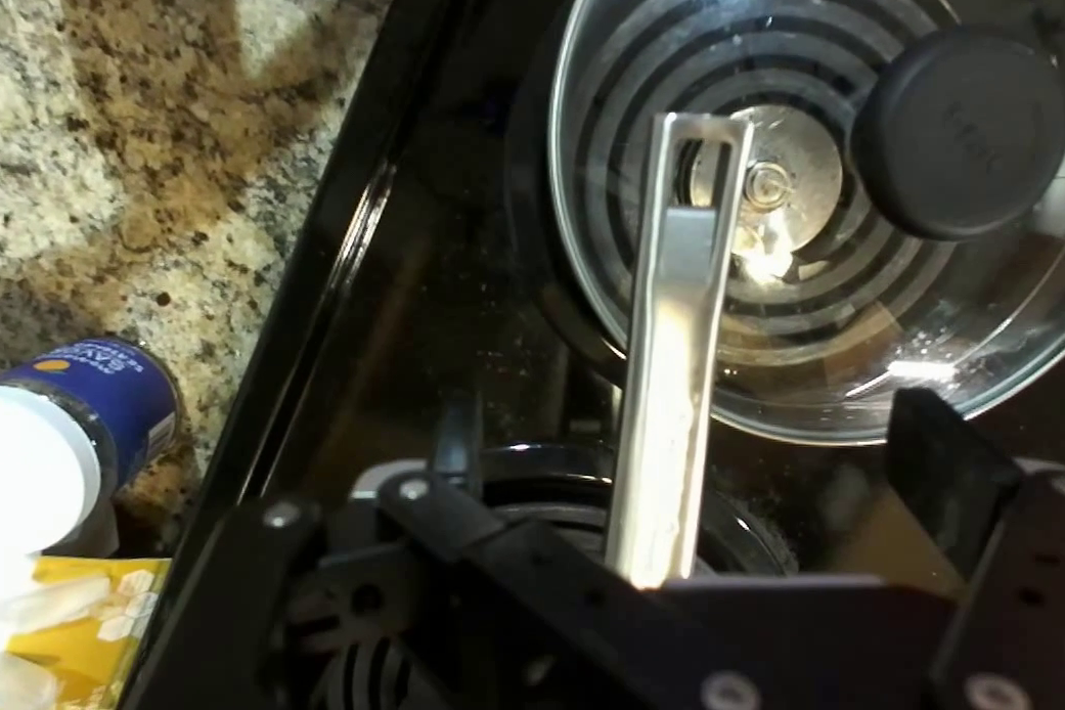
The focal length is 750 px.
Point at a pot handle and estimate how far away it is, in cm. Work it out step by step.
Pixel: (673, 382)
Opposite edges: (630, 346), (716, 356)
Span in the image = sqrt((716 - 630)^2 + (356 - 346)^2) = 87 px
Actual span: about 2.0 cm
Distance = focal length * actual span / span in the image = 750 * 2.0 / 87 = 17.2 cm
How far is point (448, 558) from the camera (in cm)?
9.6
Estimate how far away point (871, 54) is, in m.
0.25
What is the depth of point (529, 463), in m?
0.30
